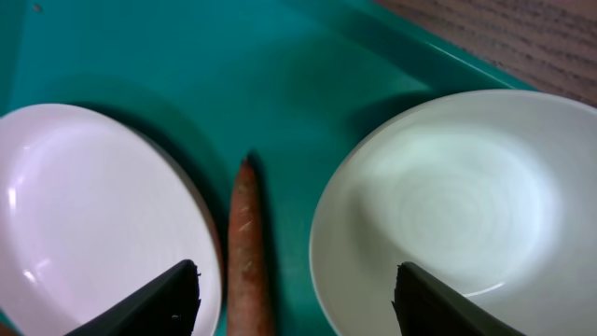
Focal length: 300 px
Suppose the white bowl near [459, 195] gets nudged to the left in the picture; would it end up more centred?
Yes
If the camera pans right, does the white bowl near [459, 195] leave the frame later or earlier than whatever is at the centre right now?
Later
